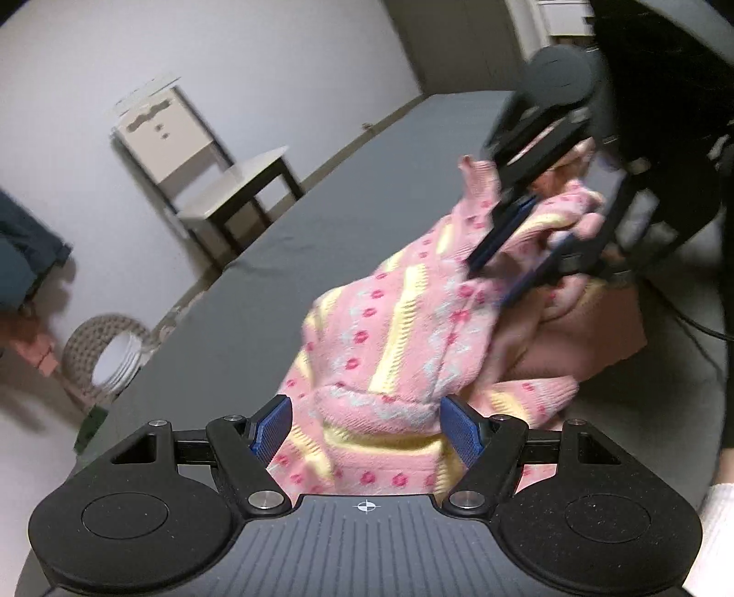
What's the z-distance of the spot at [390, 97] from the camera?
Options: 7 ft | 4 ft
7 ft

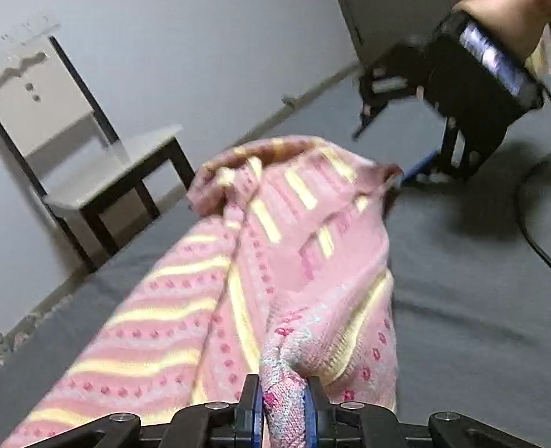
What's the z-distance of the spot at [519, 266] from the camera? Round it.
1 ft

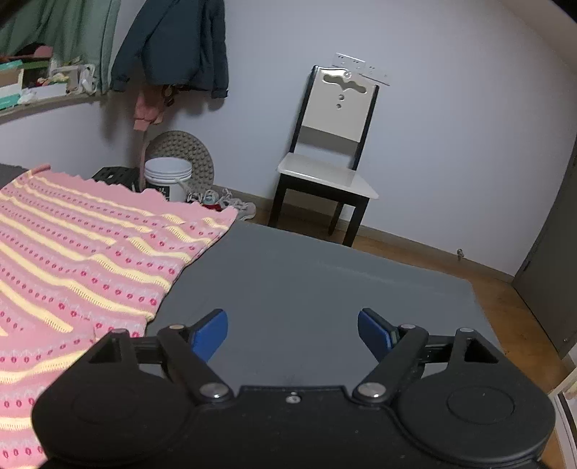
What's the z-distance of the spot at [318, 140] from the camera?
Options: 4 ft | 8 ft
4 ft

